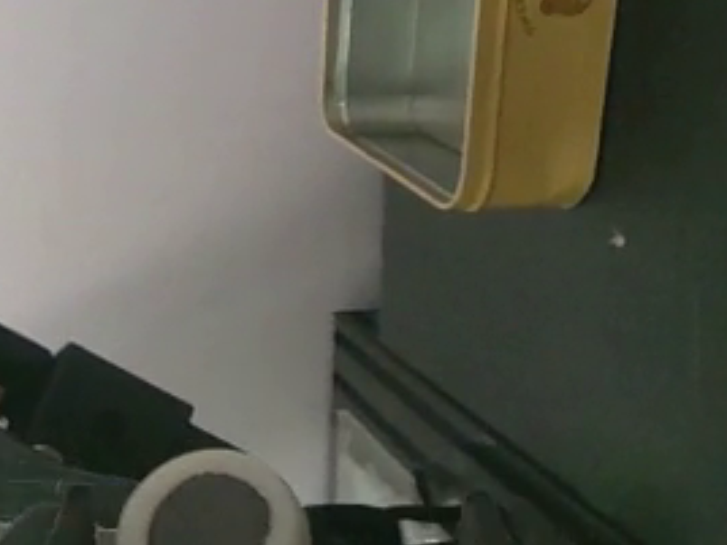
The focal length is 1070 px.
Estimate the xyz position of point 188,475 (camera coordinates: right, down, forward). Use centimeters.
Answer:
(-1.5, 1.7, 9.0)

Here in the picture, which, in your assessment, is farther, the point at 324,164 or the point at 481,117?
the point at 324,164

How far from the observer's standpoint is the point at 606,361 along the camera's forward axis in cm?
43.1

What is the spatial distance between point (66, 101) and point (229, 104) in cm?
10.4

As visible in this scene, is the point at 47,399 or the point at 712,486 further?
the point at 712,486

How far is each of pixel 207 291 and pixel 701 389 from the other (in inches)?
15.26

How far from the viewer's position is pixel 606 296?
42.8cm

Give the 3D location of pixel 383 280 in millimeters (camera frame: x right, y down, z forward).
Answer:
(11, 4, 653)

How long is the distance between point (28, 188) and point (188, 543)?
597mm

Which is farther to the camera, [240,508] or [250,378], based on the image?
[250,378]

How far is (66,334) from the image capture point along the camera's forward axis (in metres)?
0.675

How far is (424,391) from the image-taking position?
595 millimetres

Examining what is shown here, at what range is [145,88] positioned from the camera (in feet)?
2.151

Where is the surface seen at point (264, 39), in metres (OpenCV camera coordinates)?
(-0.064, -0.150, 0.673)

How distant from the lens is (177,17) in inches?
25.66

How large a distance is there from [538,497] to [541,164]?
148 millimetres

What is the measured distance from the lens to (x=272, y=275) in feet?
2.332

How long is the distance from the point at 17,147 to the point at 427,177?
292 millimetres

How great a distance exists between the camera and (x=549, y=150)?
41.7 cm

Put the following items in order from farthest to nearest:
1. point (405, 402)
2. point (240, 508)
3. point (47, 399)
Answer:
point (405, 402) > point (47, 399) > point (240, 508)

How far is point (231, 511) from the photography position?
8.7 centimetres

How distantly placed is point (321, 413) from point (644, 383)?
36.6 cm

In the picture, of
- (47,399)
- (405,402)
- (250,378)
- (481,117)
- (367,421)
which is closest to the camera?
(47,399)
